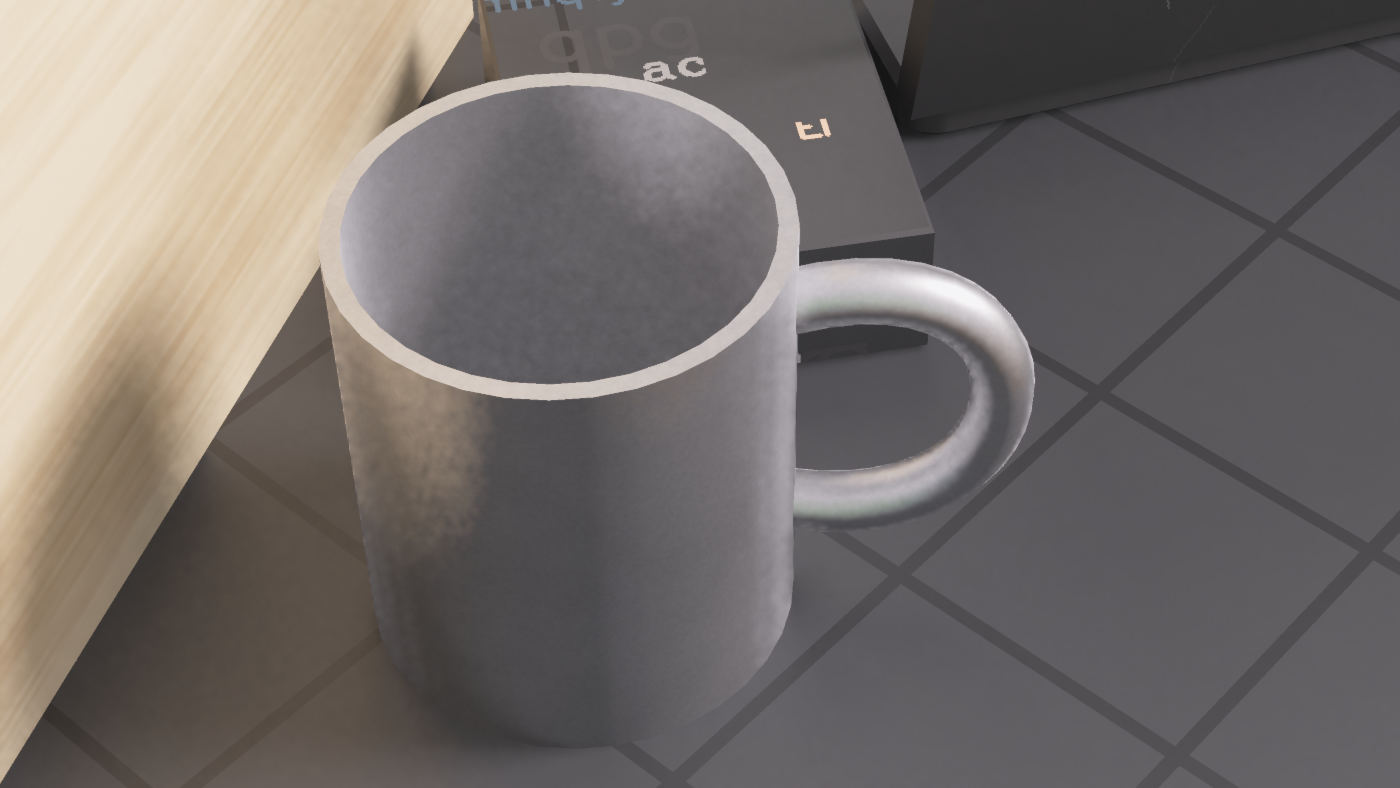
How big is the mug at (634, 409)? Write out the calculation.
Actual size ~ 9.9 cm
Edges: (394, 123), (791, 595)
Size in the image = sqrt((791 - 394)**2 + (595 - 123)**2) = 617 px
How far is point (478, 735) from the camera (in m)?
0.433
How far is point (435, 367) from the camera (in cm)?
37.8
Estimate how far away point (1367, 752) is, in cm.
42.9
